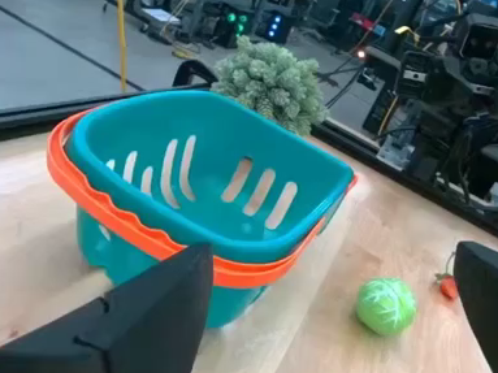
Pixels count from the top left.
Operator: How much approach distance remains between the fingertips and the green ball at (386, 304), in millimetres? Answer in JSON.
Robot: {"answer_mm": 192}
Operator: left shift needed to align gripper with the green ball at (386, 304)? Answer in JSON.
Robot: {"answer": false}
